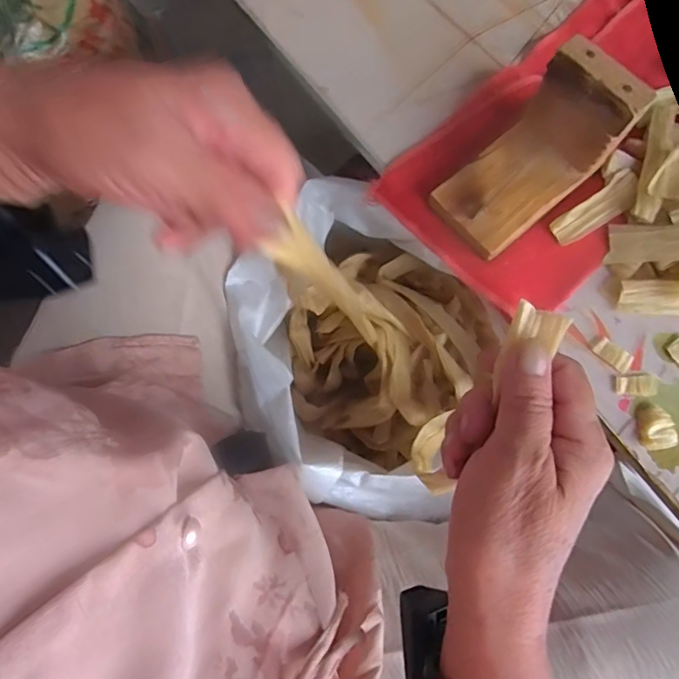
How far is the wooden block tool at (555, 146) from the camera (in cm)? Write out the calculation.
Edge pixels: (619, 62), (464, 239)
Real size across the view: about 14.9 cm
Size in the image = sqrt((619 - 464)^2 + (239 - 62)^2) = 235 px
Focal length: about 490 px
Depth = focal length * real size / size in the image = 490 * 14.9 / 235 = 31.1 cm
